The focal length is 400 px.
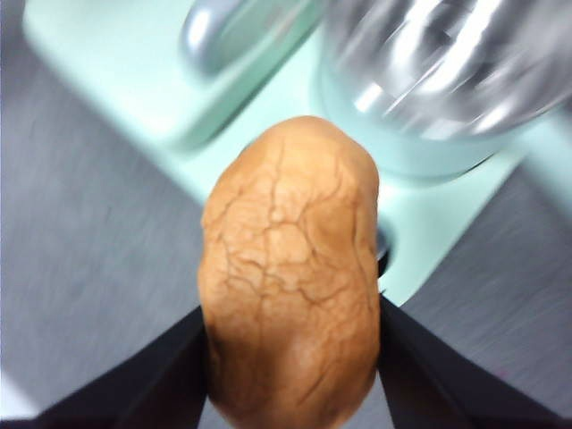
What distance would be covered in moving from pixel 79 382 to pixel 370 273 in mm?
318

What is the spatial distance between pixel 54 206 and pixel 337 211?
34.1cm

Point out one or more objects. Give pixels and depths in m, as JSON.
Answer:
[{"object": "potato", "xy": [290, 277], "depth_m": 0.090}]

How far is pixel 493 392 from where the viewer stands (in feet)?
0.24

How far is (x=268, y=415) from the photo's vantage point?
89 mm

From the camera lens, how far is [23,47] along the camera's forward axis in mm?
391

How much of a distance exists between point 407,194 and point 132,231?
23.0 cm

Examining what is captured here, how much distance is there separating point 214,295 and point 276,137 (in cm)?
4.2

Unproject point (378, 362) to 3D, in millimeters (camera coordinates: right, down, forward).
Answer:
(23, 39, 107)

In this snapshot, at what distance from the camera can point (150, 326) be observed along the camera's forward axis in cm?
33.1

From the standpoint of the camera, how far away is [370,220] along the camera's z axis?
10.4 centimetres

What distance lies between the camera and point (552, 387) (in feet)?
1.03

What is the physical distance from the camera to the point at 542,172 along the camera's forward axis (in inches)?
9.47

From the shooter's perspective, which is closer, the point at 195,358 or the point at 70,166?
the point at 195,358

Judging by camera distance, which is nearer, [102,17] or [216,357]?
[216,357]

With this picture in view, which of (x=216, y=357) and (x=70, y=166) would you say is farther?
(x=70, y=166)

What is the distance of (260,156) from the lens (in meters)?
0.10

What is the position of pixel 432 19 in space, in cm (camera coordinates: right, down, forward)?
(7.2, -10.0, 20.9)
